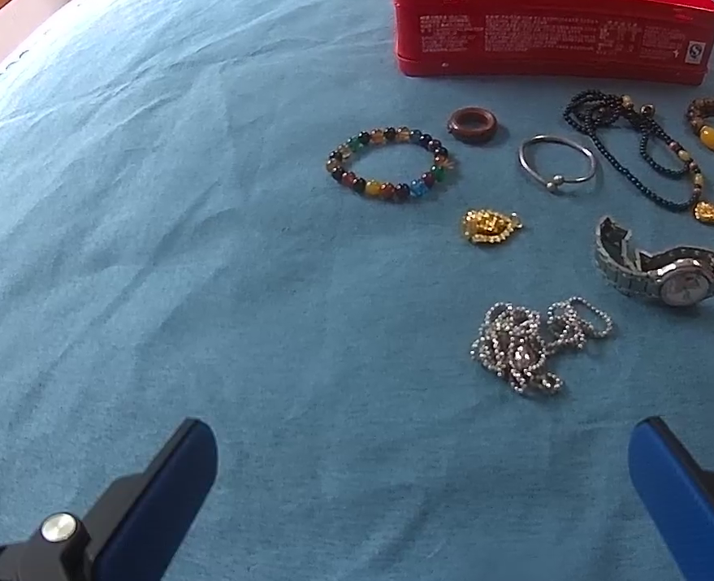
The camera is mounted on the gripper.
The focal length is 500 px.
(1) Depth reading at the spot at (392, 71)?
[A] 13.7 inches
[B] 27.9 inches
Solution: A
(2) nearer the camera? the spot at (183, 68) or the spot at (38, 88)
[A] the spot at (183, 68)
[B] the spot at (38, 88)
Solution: A
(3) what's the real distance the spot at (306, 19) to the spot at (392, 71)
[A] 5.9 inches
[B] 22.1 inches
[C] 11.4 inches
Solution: A
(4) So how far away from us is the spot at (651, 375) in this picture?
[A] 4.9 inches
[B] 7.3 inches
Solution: B
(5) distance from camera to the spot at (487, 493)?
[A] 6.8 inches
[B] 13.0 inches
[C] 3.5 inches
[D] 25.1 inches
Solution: A
